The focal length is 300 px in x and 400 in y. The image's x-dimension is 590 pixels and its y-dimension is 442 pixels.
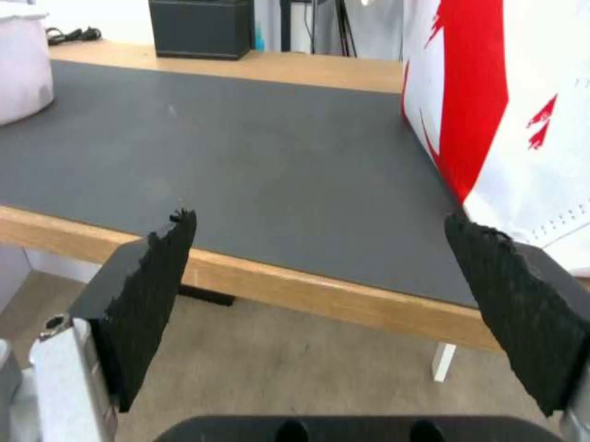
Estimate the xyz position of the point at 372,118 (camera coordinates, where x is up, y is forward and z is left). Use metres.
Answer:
(0.124, 0.467, -0.118)

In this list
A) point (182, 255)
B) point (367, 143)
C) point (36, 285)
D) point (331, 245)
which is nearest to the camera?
point (182, 255)

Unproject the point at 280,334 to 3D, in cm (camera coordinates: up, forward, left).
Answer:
(-32.8, 120.3, 6.3)

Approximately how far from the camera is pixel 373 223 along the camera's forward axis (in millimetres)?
283

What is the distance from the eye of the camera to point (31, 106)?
0.418 metres

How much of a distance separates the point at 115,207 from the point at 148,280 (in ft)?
0.772

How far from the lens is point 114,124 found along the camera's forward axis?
16.18 inches

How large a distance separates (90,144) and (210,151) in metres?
0.149

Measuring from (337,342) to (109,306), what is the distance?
1.176m

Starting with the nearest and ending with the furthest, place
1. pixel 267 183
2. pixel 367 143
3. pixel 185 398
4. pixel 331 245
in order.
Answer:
pixel 331 245, pixel 267 183, pixel 367 143, pixel 185 398

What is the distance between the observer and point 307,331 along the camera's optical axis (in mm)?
1216

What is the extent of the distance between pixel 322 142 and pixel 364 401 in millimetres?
847

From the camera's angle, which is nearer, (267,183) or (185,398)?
(267,183)

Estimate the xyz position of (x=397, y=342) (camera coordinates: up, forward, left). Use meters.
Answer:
(-0.351, 1.199, -0.402)

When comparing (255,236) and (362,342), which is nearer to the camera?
(255,236)

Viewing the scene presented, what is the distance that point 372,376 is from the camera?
109.3cm

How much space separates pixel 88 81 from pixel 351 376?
3.276 ft

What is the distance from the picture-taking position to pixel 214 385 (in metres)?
1.059

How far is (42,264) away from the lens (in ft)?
4.714

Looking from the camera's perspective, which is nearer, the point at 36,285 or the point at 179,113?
the point at 179,113

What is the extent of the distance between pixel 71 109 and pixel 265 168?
0.324 m

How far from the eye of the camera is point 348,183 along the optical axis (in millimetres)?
331

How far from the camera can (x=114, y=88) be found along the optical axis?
518 mm
